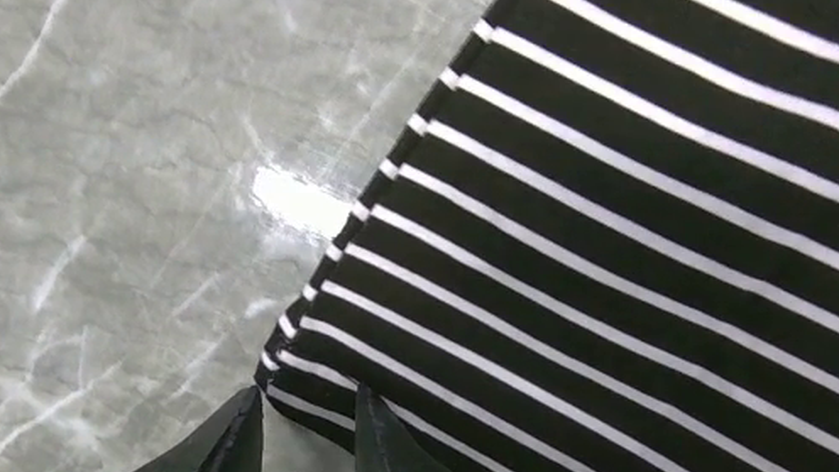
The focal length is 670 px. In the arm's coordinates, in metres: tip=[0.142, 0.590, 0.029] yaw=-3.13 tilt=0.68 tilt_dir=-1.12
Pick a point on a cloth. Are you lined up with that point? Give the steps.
Cloth: pixel (589, 276)
Going straight down, the gripper lands at: (316, 397)
Offset right in the image ≈ 0.056 m
Offset up in the image ≈ 0.032 m
Image right, in the arm's axes = (cos(yaw), sin(yaw)) = (cos(-3.13), sin(-3.13)) = (-1.000, -0.012)
Image up, in the arm's axes = (-sin(yaw), cos(yaw)) = (0.012, -1.000)
Move = offset right × image right + offset up × image up = 0.056 × (-1.000, -0.012) + 0.032 × (0.012, -1.000) = (-0.056, -0.033) m
New position = tip + move = (0.142, 0.590) + (-0.056, -0.033) = (0.086, 0.557) m
Length of the move = √((-0.056)² + (-0.033)²) = 0.065 m
Lined up (within 0.02 m)? 0.065 ≥ 0.02, so no
